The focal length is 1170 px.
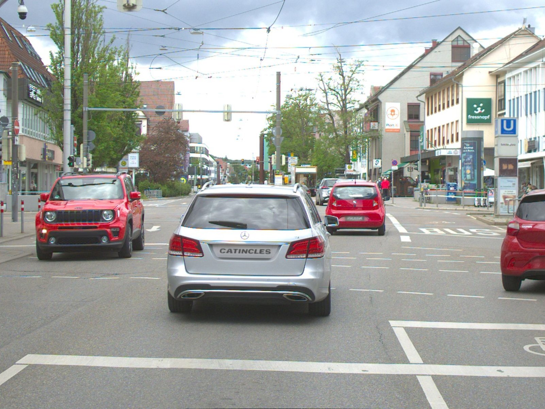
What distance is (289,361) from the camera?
10.0 m

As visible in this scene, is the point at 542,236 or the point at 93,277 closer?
the point at 542,236

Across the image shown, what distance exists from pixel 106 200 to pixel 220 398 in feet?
48.4

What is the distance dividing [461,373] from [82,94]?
67265mm

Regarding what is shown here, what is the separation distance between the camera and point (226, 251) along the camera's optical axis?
11945 mm

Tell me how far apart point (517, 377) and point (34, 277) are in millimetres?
10734

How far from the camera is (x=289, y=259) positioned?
1187 cm

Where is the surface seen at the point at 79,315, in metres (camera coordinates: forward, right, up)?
(13.02, -2.16, -1.23)

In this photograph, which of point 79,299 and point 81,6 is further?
point 81,6

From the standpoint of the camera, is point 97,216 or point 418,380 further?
point 97,216

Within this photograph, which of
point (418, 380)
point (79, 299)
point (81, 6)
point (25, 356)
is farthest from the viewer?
point (81, 6)

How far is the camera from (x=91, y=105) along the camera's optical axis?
2919 inches

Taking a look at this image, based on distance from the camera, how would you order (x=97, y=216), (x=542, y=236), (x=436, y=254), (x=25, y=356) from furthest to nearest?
1. (x=436, y=254)
2. (x=97, y=216)
3. (x=542, y=236)
4. (x=25, y=356)

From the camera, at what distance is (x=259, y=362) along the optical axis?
9982 millimetres

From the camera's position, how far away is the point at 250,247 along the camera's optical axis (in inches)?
467

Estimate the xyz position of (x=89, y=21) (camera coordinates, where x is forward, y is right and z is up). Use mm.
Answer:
(76768, -12064, 11946)

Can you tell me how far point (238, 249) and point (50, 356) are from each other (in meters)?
2.60

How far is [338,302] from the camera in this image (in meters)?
14.9

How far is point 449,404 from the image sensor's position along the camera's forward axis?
849cm

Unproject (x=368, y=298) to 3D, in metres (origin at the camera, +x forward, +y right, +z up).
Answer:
(15.46, 1.27, -1.24)

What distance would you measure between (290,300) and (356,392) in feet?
10.2

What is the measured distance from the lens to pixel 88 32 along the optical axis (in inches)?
3022

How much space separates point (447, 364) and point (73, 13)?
68.6m
